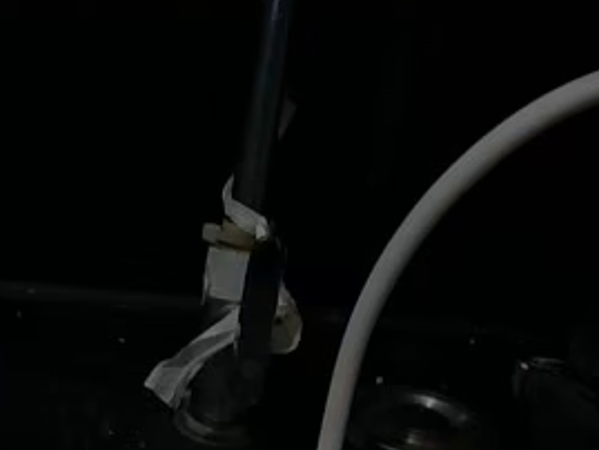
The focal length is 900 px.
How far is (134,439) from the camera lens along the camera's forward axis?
1.338ft

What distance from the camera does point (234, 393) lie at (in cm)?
36.3

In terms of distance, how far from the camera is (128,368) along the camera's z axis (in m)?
0.443

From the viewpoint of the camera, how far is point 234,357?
361mm

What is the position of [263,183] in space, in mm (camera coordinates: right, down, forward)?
(-16, -18, 389)

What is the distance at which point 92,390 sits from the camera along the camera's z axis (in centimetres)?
43.0

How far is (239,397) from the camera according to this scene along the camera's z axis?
0.362 meters

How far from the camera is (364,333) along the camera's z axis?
1.175 feet

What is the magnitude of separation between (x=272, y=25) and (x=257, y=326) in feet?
0.397

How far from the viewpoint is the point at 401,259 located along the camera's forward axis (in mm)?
341

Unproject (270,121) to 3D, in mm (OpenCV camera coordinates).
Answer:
(-13, -44, 380)

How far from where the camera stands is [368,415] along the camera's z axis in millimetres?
444

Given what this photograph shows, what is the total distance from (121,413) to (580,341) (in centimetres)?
22.9

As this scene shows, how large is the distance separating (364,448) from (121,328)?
0.130 m

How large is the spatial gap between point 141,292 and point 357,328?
0.129m

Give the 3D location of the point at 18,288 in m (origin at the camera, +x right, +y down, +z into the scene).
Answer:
(-0.138, 0.031, 0.426)
